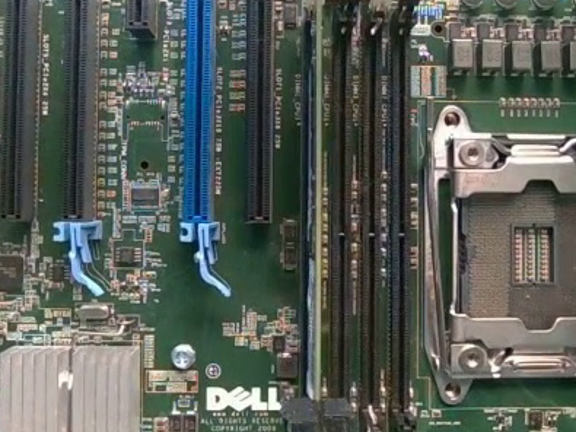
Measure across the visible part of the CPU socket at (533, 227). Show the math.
True span: about 8.3 cm
Endpoints: (532, 135), (535, 377)
Apparent span = sqrt((535 - 532)^2 + (377 - 135)^2) = 242 px
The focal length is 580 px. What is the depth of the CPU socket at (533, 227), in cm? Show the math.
Distance from the camera = focal length * true span / apparent span = 580 * 8.3 / 242 = 19.9 cm
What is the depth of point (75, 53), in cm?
19.3
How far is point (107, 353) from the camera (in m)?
0.19
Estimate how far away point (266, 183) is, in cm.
19.5
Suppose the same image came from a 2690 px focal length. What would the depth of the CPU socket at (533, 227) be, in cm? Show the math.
Distance from the camera = focal length * true span / apparent span = 2690 * 8.3 / 242 = 92.3 cm
